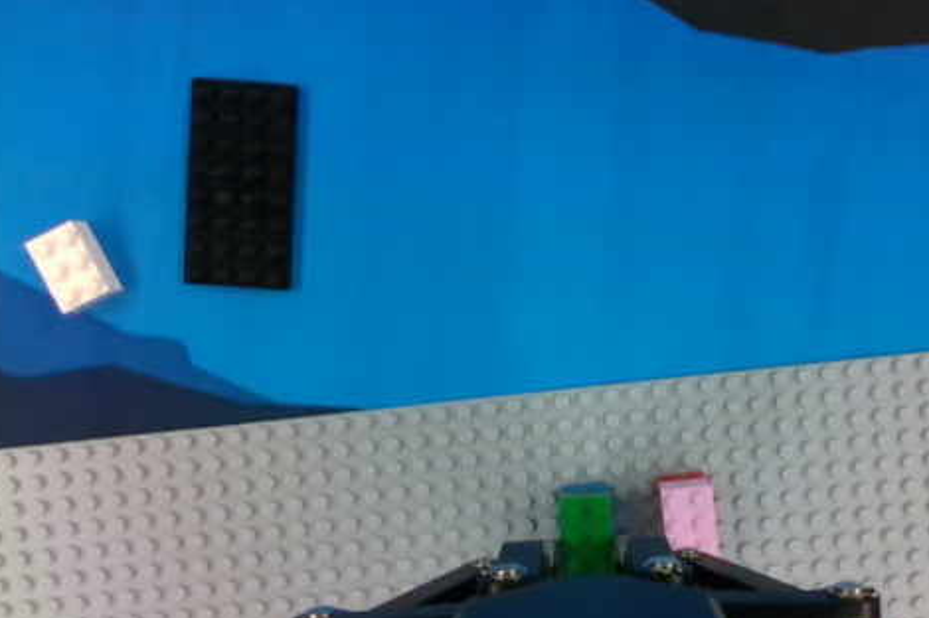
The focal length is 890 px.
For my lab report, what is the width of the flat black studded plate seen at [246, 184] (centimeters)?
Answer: 3.4 cm
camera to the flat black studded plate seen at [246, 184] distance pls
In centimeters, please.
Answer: 28.1 cm
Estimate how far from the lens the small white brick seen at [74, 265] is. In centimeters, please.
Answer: 27.2 cm
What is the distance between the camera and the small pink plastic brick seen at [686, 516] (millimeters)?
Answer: 279 mm
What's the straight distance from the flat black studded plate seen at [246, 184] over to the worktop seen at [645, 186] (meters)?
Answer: 0.126 m
